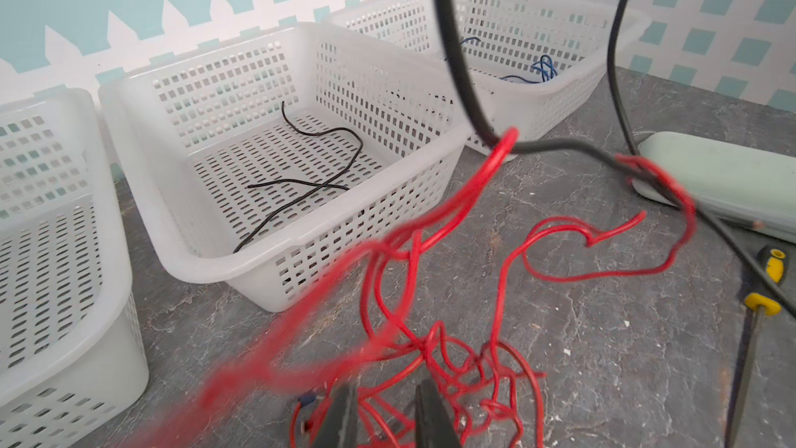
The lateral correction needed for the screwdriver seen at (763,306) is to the right.
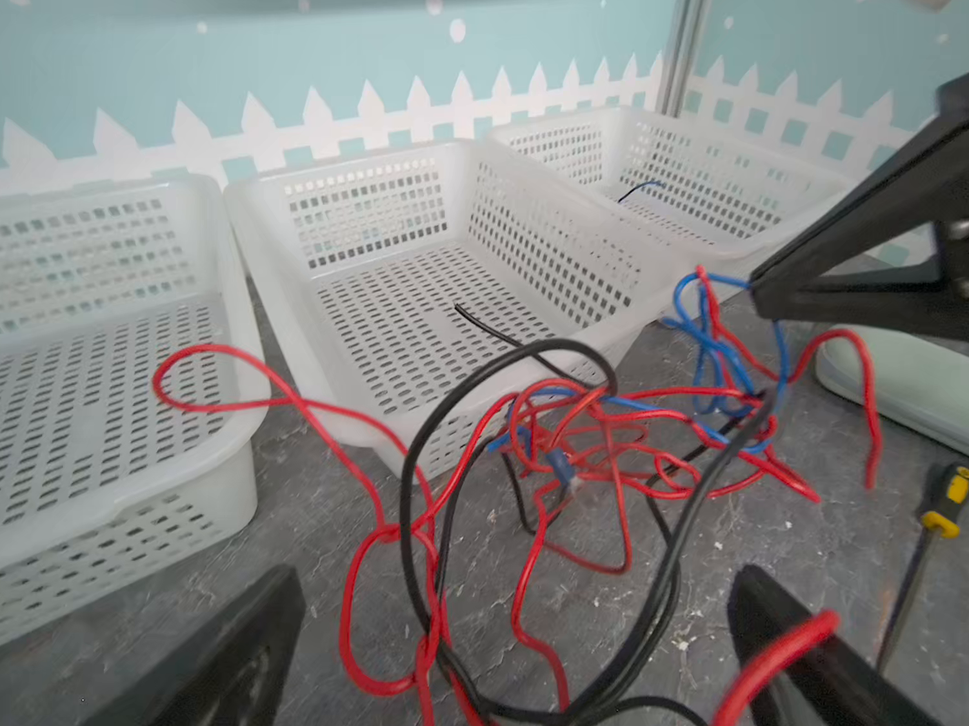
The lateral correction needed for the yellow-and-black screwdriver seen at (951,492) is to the right.
